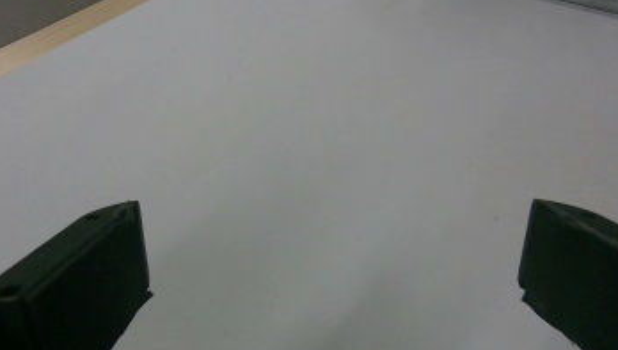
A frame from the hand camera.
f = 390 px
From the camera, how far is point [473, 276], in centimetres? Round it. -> It's about 17 centimetres away.
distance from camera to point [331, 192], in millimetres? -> I'd estimate 209 millimetres.
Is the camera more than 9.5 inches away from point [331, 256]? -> No.
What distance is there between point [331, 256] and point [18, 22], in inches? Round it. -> Looks like 88 inches.
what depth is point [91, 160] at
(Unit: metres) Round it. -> Approximately 0.24 metres.
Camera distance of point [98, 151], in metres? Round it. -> About 0.24 metres.
